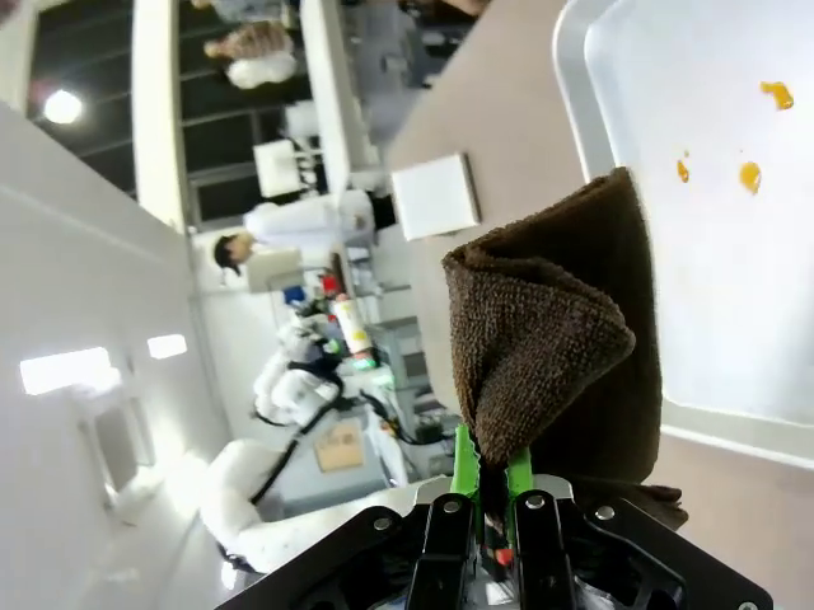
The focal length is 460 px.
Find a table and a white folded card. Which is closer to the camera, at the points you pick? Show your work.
Table: at (495, 113), depth ≈ 52.1 cm
White folded card: at (436, 197), depth ≈ 63.5 cm
Comparison: 52.1 < 63.5
Answer: table
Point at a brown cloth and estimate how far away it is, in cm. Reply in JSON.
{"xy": [546, 332], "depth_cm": 11.4}
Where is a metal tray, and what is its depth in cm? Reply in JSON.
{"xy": [712, 294], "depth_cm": 27.4}
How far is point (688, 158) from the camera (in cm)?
26.7
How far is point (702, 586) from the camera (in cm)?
6.3
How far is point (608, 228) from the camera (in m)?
0.120
